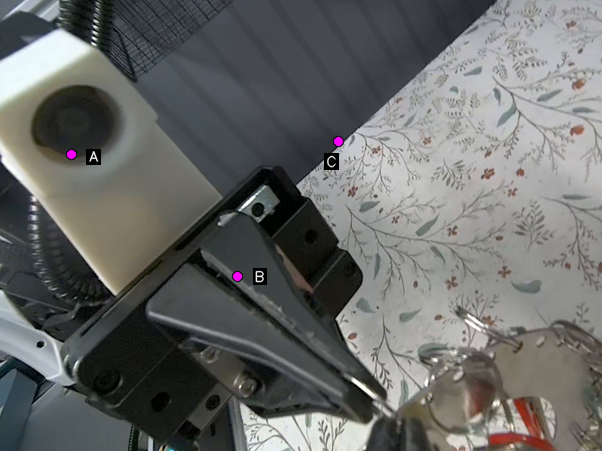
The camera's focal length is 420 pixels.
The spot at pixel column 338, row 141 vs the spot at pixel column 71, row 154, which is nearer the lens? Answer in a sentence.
In the depth comparison of the spot at pixel column 338, row 141 and the spot at pixel column 71, row 154, the closer one is the spot at pixel column 71, row 154.

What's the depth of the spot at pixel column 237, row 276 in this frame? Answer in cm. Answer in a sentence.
As far as I can tell, the spot at pixel column 237, row 276 is 15.0 cm from the camera.

